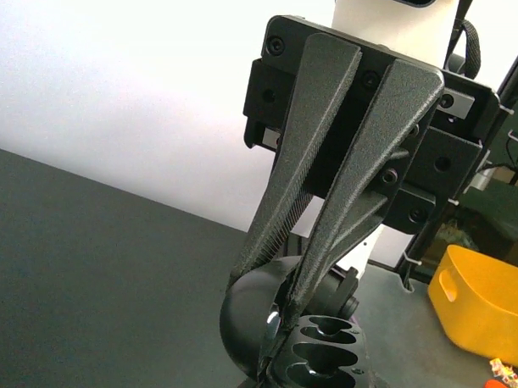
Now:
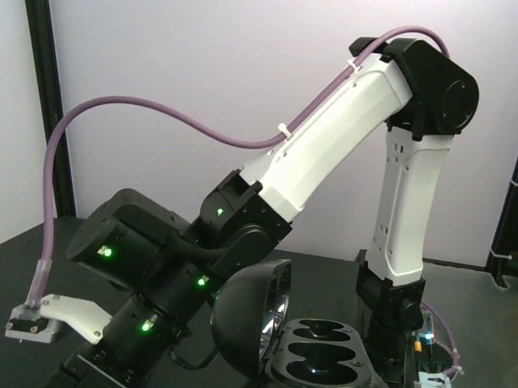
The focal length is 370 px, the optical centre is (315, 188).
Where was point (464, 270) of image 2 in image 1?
[376, 268]
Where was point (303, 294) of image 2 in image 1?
[218, 269]
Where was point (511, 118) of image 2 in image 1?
hidden
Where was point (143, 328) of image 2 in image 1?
moved
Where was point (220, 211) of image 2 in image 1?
moved
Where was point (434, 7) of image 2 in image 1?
hidden
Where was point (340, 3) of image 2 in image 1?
out of view
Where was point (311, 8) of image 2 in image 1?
out of view
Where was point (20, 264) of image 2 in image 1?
out of view
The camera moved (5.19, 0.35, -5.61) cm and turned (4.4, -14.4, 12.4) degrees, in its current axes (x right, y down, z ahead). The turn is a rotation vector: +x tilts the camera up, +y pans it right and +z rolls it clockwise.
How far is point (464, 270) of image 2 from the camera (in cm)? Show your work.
Match in image 1: (376, 268)
Lens distortion: small
Corrected for the turn = (376, 268) rotated by (-4.4, 14.4, -12.4) degrees = (501, 279)
Shift in x = 501 - 464 = 37 px
Pixels from centre = 501 - 315 = 186 px
Depth = (focal length * move right - pixels from centre * move ahead) / shift = (370 * 5.19 - 186 * (-5.61)) / 37 = (1920.3 - (-1043.46)) / 37 = 2963.76 / 37 = 80.1 cm
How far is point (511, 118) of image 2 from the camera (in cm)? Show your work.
Match in image 1: hidden, so can't triangulate
Estimated depth ≈ 71.6 cm
